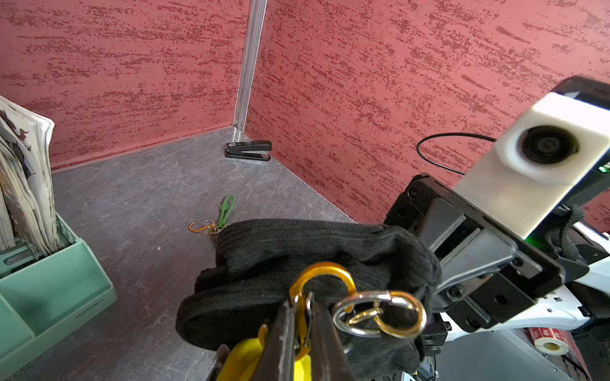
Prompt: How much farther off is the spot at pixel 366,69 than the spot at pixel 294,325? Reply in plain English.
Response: The spot at pixel 366,69 sits 0.485 metres further back.

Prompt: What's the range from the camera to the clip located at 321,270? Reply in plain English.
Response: Depth: 0.085 metres.

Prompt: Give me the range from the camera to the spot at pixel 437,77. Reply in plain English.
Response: 0.500 metres.

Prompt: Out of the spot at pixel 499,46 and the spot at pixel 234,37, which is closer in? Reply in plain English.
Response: I'd say the spot at pixel 499,46.

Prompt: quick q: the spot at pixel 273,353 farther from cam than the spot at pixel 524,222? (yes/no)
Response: no

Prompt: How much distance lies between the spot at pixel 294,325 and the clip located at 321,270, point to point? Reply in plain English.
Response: ~0.025 metres

